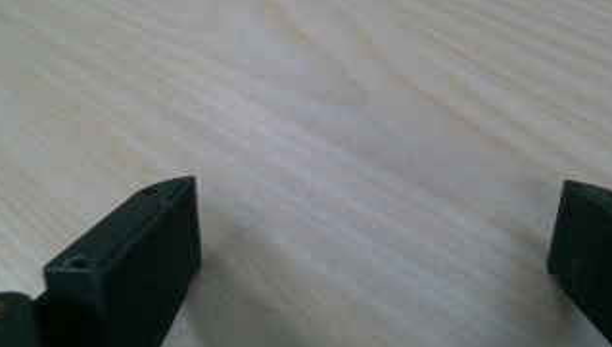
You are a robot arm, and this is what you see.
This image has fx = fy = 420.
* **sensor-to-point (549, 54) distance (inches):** 5.1
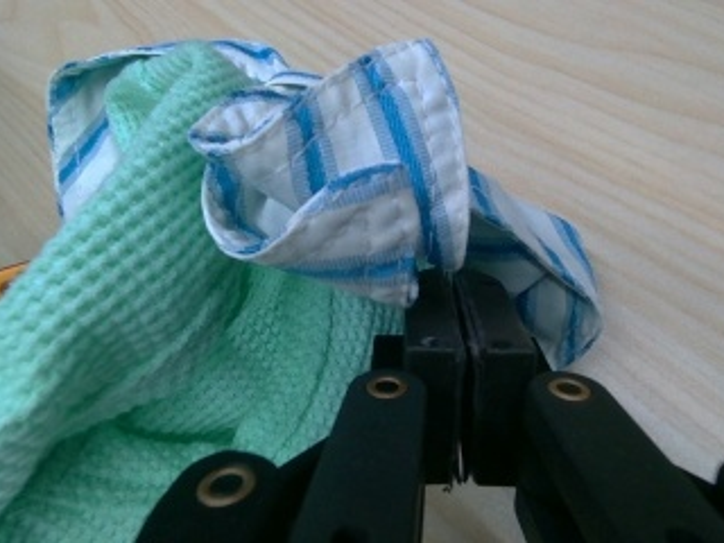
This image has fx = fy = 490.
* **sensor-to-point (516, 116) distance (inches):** 5.7
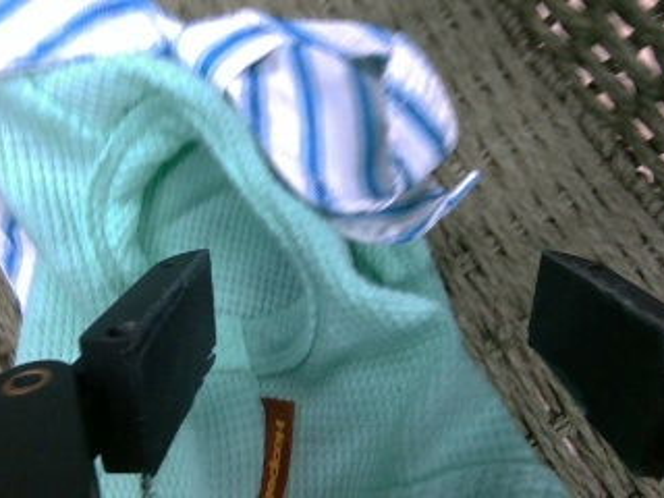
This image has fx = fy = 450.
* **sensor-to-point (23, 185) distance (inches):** 4.6
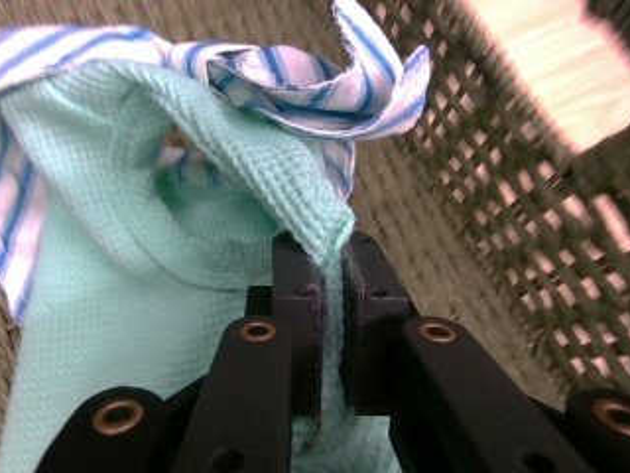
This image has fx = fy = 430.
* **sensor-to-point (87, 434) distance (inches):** 2.0
